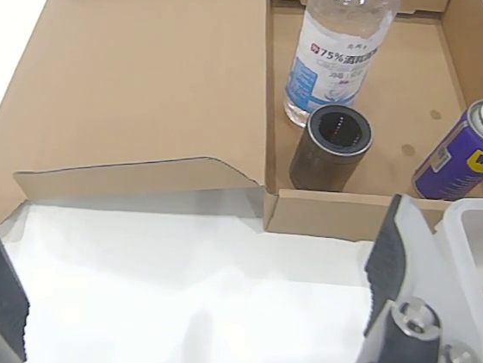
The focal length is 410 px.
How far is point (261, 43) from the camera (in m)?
0.373
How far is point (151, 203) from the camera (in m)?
0.366
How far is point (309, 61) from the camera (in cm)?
33.6
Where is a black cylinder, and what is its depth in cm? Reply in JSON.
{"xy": [337, 139], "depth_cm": 33.7}
